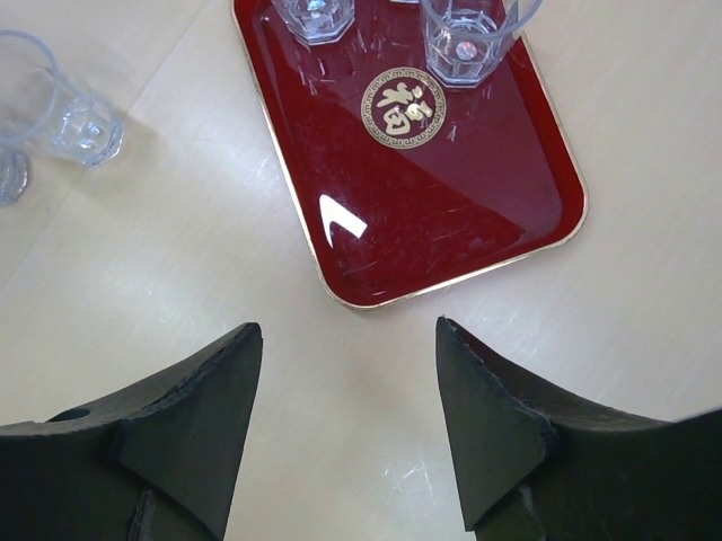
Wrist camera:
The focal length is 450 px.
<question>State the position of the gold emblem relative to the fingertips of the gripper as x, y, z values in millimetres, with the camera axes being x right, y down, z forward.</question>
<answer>(32, -133, 143)</answer>
